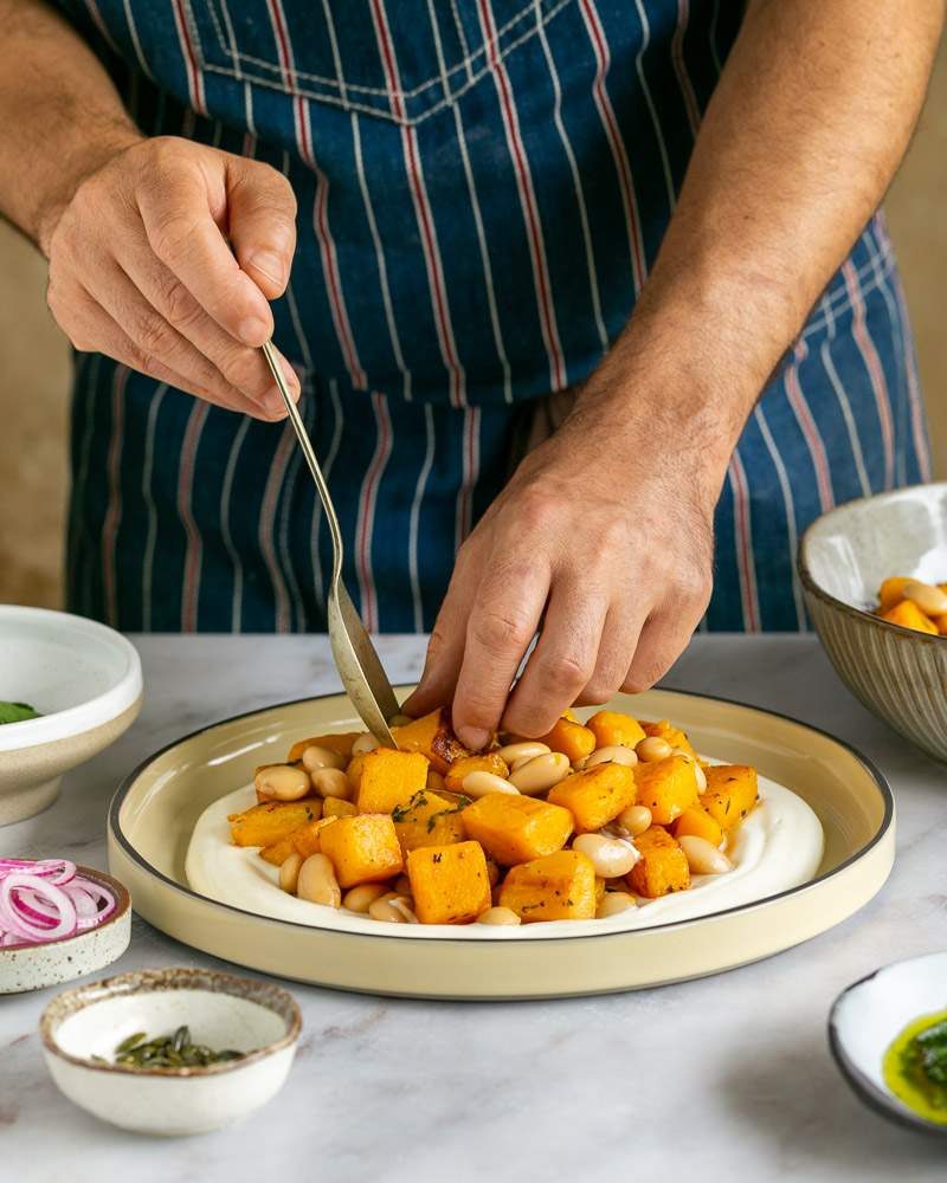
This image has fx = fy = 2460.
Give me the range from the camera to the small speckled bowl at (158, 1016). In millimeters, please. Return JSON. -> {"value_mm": 848}
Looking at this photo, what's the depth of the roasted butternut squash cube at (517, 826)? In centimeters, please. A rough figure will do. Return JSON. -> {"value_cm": 95}
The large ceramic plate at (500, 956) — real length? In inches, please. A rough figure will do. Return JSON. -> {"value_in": 12}
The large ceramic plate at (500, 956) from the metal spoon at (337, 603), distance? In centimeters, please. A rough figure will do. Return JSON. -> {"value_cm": 22}
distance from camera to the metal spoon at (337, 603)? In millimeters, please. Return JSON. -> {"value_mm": 1061}
